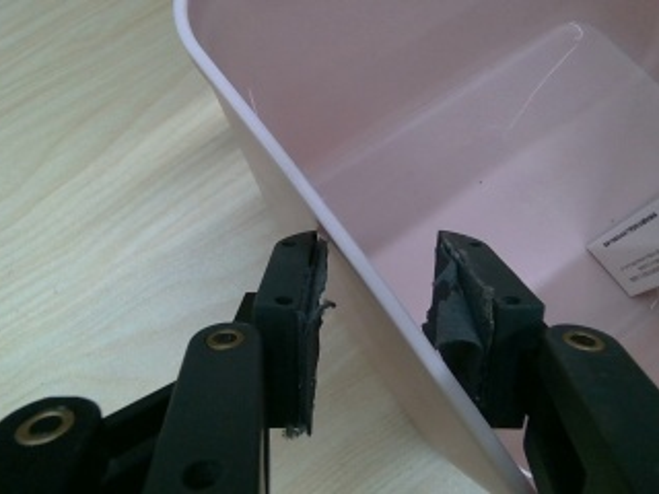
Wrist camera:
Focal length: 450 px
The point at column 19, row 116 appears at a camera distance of 24.2 centimetres.
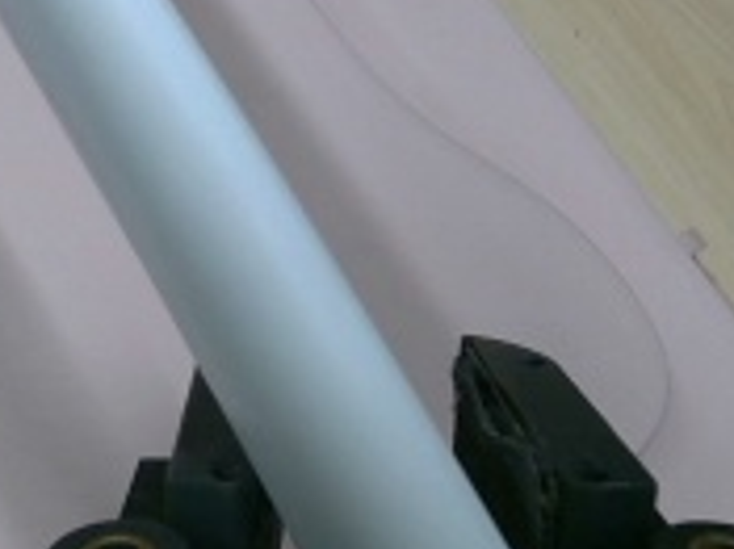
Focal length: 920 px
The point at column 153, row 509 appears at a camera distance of 8.1 centimetres.
